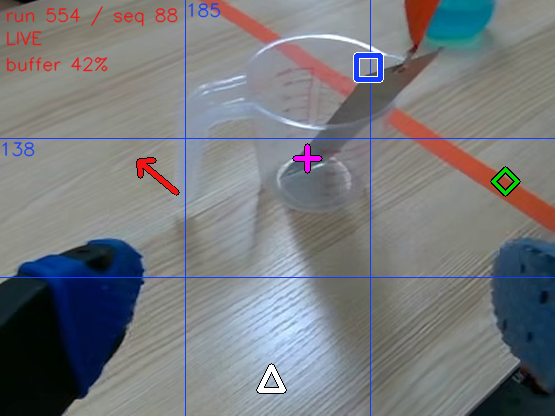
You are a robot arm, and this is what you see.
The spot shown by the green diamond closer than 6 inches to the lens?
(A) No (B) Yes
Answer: (A) No
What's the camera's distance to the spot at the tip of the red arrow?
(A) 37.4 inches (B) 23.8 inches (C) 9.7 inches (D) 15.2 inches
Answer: (D) 15.2 inches
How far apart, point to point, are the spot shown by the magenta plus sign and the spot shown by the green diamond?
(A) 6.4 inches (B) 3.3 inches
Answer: (A) 6.4 inches
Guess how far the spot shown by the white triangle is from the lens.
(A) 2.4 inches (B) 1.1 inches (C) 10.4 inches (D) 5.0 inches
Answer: (C) 10.4 inches
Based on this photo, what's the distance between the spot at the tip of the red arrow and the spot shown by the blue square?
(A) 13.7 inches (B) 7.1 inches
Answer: (B) 7.1 inches
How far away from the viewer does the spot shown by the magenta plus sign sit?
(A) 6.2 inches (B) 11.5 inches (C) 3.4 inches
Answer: (B) 11.5 inches
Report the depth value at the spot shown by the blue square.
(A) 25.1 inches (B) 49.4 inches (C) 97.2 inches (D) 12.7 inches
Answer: (D) 12.7 inches
